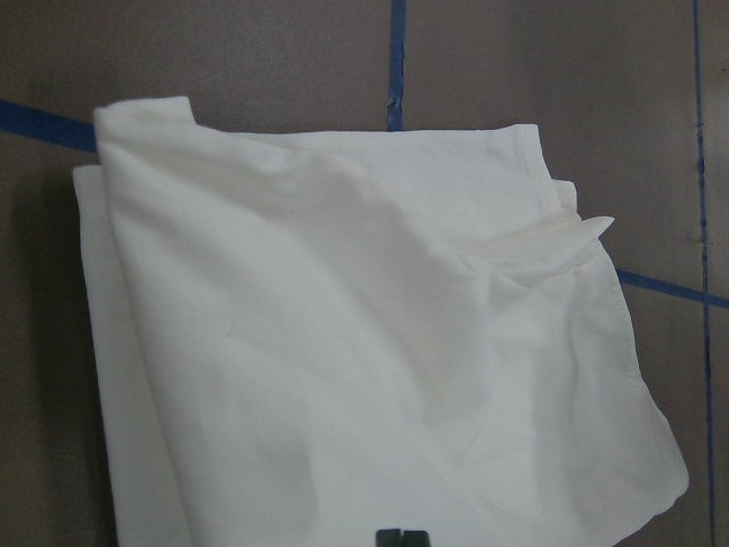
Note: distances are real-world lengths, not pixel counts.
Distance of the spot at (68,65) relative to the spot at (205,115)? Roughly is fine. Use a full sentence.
Measured in 3D, the distance from the spot at (205,115) to the spot at (68,65) is 5 cm.
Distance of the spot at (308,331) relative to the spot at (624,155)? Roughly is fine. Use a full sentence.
Measured in 3D, the distance from the spot at (624,155) to the spot at (308,331) is 33 cm.
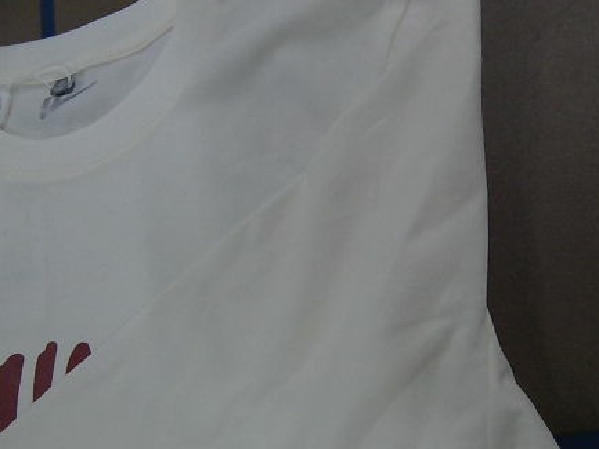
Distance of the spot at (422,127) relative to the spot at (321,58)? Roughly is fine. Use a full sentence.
Measured in 3D, the distance from the spot at (321,58) to the spot at (422,127) is 6 cm.
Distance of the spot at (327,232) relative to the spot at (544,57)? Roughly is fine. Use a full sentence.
Measured in 3D, the distance from the spot at (544,57) to the spot at (327,232) is 12 cm.
